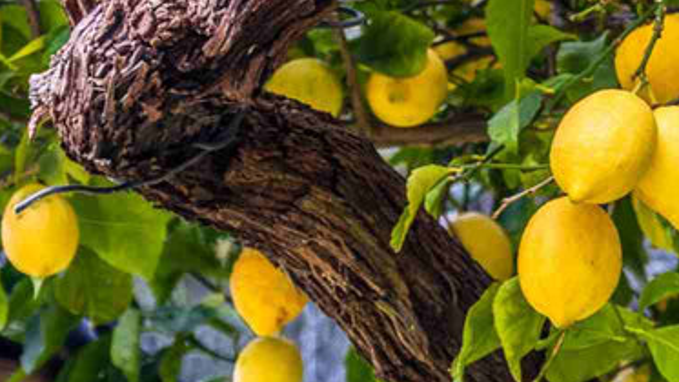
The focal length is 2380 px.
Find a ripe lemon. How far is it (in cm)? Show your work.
Pixel: (568, 261)
Edges: (561, 326), (576, 202)
Span in pixels = √((576 − 561)² + (326 − 202)²) = 125 px
True span ≈ 7.6 cm
Distance from the camera = focal length × true span ÷ span in pixels = 2380 × 7.6 ÷ 125 = 144.7 cm
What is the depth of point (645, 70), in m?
1.49
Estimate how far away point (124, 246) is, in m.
1.98
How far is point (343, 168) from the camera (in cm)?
162.1
